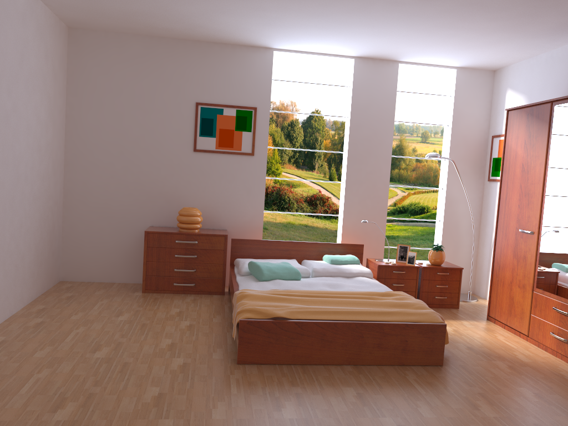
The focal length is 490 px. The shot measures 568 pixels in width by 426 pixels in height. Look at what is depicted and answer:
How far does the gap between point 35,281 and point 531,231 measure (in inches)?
170

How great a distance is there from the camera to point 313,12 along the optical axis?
403cm

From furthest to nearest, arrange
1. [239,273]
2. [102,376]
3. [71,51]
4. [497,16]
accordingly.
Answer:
[71,51]
[239,273]
[497,16]
[102,376]

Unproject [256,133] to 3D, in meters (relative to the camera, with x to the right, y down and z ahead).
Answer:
(-0.30, -0.85, 5.30)

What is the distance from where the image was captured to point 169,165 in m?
5.20

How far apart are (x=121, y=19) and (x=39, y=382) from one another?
129 inches

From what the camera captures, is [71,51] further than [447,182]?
No

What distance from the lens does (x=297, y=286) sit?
4.18m

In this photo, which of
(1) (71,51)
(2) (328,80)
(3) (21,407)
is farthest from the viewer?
(2) (328,80)

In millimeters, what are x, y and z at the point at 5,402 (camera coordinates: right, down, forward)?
(-1420, 968, 2506)

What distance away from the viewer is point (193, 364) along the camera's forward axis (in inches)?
125

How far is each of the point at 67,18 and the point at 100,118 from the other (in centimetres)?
97

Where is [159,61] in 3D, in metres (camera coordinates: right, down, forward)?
(-1.29, -1.57, 5.10)

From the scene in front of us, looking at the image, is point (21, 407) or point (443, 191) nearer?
point (21, 407)

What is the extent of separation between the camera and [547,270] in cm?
388

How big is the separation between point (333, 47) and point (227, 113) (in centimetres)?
130

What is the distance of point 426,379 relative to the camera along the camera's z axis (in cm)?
316

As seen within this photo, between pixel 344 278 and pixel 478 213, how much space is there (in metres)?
2.10

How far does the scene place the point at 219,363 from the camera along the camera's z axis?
3.21 metres

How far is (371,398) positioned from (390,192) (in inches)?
199

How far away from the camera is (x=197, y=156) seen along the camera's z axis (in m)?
5.24

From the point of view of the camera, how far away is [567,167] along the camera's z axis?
372 centimetres

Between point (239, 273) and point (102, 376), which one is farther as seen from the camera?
point (239, 273)
